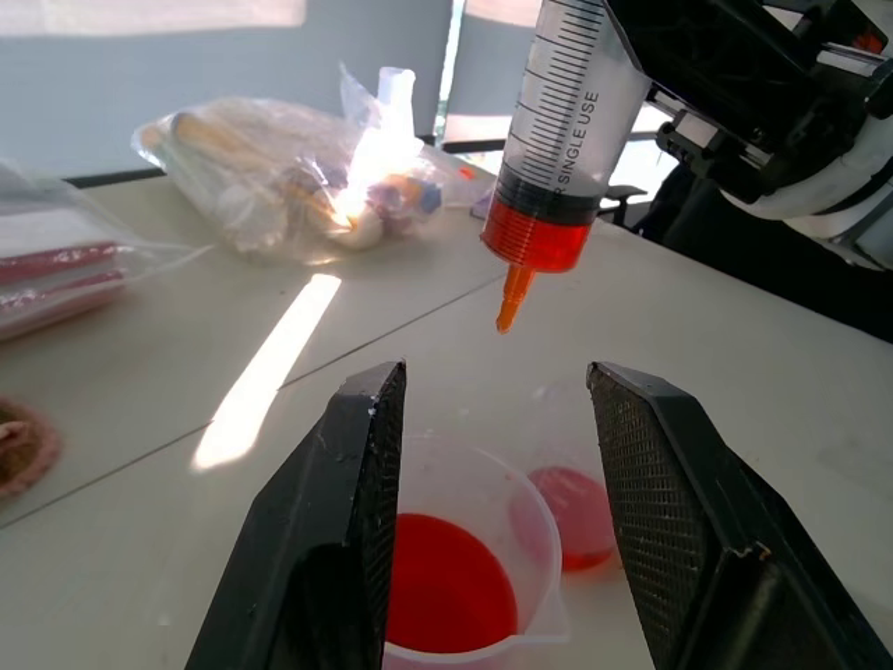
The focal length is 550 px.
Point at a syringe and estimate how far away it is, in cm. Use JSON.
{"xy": [583, 91], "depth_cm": 15.9}
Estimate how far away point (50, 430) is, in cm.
34.1
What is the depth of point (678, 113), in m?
0.199
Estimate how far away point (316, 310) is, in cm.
49.6
